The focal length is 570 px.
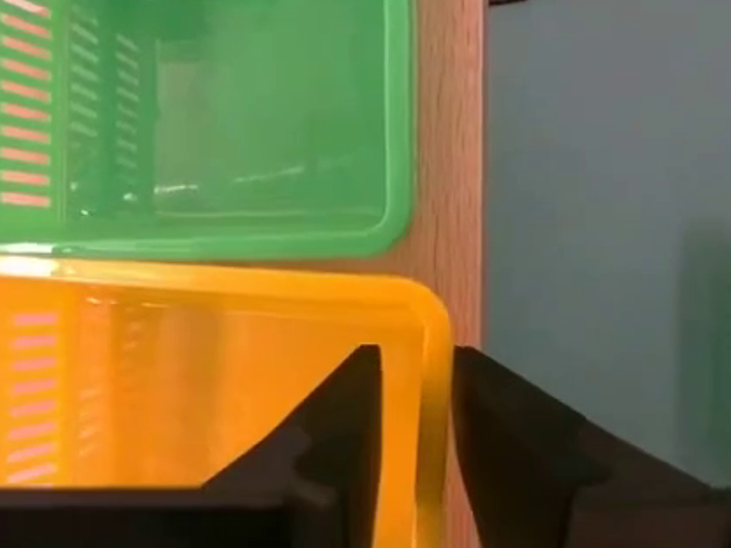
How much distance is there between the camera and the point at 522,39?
288 millimetres

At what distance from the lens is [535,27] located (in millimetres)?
286

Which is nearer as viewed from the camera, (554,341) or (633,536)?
(633,536)

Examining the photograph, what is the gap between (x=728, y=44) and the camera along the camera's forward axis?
0.843ft

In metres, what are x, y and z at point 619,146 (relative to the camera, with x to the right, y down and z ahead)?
(0.122, -0.061, 0.273)

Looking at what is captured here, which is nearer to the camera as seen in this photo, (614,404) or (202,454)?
(202,454)

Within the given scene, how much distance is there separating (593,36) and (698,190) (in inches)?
3.55

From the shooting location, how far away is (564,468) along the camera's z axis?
6.1 cm

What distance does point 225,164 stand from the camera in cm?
20.9

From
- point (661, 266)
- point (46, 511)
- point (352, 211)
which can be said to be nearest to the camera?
point (46, 511)

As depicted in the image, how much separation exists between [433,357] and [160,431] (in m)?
0.142

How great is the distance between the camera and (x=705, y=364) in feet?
0.859

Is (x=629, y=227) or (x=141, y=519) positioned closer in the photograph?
(x=141, y=519)

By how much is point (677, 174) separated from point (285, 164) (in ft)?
0.611

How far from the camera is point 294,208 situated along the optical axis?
19.8 cm

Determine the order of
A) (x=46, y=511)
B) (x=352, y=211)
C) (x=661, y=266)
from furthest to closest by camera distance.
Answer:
1. (x=661, y=266)
2. (x=352, y=211)
3. (x=46, y=511)

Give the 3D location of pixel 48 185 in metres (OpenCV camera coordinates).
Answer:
(-0.120, -0.034, 0.214)

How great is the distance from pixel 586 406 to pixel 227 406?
18.0cm

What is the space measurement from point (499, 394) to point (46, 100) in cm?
20.8

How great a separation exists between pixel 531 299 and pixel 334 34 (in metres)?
0.165

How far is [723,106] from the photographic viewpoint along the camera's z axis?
0.847 feet

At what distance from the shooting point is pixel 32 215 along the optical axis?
20.8 cm

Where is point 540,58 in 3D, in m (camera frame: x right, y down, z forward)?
(0.088, -0.109, 0.285)
